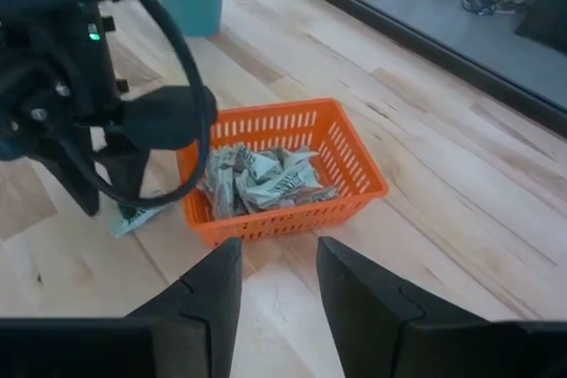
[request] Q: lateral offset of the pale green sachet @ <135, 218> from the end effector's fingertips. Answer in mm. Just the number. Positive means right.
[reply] -105
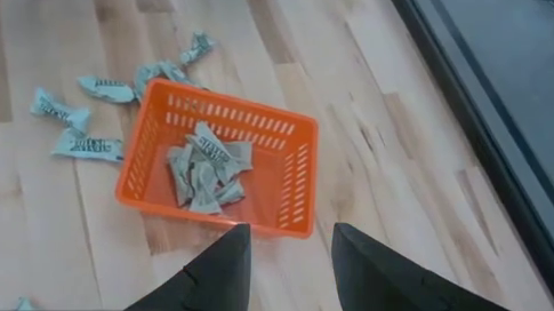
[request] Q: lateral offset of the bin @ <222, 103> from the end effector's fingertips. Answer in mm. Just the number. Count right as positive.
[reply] -42
